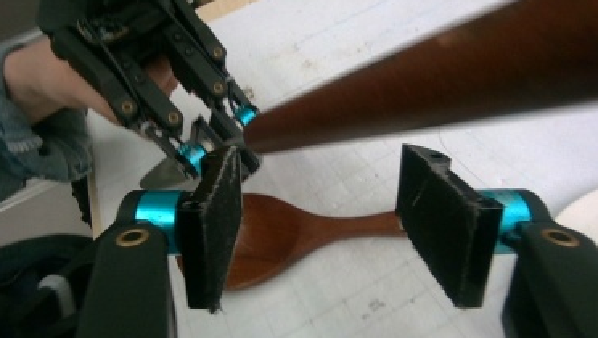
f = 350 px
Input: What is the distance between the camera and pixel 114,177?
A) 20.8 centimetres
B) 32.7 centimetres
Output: B) 32.7 centimetres
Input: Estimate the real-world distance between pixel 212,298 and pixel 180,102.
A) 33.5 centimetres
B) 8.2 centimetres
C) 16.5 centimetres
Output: A) 33.5 centimetres
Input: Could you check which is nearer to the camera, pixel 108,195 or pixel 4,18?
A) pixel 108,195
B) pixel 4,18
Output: A) pixel 108,195
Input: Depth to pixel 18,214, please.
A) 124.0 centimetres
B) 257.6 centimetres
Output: A) 124.0 centimetres
